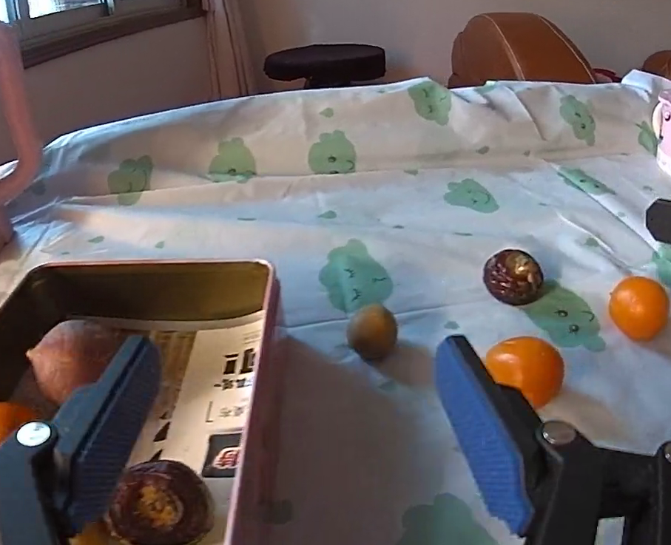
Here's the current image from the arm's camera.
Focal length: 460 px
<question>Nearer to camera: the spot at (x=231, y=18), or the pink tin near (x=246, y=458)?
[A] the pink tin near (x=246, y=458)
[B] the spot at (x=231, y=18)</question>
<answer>A</answer>
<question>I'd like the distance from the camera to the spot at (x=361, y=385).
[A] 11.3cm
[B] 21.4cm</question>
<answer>B</answer>
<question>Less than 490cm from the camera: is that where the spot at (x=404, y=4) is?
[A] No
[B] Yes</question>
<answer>B</answer>
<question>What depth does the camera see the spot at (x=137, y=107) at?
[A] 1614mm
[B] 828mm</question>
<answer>A</answer>
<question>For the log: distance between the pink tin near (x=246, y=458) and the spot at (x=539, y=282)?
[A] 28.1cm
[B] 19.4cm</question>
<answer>B</answer>
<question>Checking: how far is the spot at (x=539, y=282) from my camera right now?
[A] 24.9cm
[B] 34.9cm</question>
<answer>A</answer>
